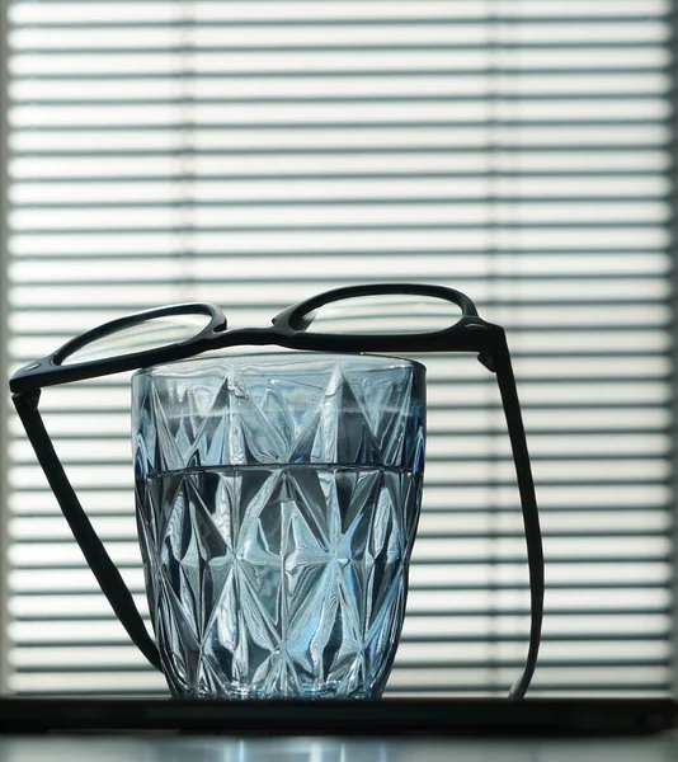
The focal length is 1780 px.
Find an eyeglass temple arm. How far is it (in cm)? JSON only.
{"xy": [527, 503], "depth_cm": 52.0}
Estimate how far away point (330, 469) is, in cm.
49.0
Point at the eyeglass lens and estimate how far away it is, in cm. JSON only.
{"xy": [384, 315], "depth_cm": 54.1}
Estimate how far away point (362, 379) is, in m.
0.486
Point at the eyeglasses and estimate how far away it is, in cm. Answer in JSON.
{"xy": [288, 330], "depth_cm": 48.6}
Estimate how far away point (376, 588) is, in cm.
50.3
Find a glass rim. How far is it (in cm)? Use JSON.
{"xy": [283, 354], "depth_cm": 47.9}
